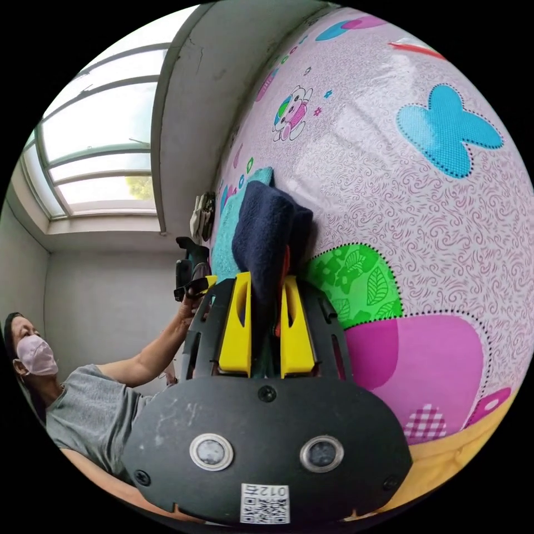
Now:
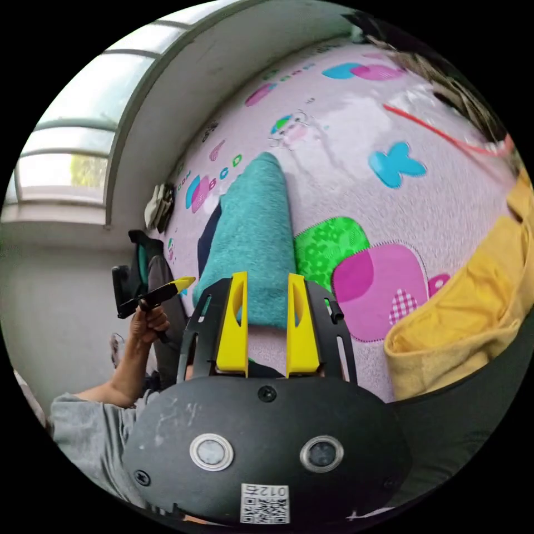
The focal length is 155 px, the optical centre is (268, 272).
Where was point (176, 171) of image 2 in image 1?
[216, 180]
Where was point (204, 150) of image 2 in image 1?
[230, 157]
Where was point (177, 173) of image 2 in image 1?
[216, 182]
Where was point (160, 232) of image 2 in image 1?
[205, 240]
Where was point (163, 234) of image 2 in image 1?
[209, 242]
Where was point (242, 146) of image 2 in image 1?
[253, 146]
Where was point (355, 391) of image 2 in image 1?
on the gripper
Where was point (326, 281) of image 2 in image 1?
hidden
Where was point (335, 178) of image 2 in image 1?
[347, 169]
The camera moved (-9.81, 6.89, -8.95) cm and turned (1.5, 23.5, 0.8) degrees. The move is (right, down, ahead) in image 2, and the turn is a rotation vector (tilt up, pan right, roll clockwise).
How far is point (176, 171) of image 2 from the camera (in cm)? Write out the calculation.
Same point in image 1: (216, 180)
Lens distortion: too large to triangulate
Depth by eye ≈ 82.9 cm
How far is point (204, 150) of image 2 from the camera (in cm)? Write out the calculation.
Same point in image 1: (230, 157)
Lens distortion: too large to triangulate
Depth by eye ≈ 57.2 cm
